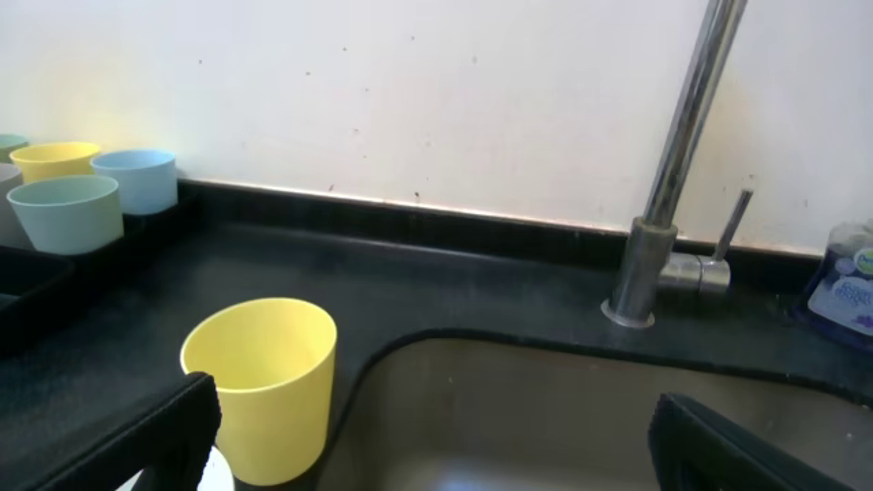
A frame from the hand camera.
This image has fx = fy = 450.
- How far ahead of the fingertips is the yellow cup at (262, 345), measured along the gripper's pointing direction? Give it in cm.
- It's 13.7 centimetres.
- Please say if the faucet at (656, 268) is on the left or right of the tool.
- I'd say right.
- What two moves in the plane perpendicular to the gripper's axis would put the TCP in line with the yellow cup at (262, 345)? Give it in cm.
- You'd move 10.8 centimetres to the left and 10.7 centimetres down.
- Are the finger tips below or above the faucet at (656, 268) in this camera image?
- The finger tips appear below the faucet at (656, 268) in the camera image.
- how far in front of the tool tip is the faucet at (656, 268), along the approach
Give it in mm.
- Roughly 261 millimetres.
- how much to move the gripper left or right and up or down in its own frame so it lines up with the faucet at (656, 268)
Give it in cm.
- In the gripper frame, pointing the fingers straight at the faucet at (656, 268) calls for a shift of 18.7 centimetres to the right and 12.2 centimetres down.
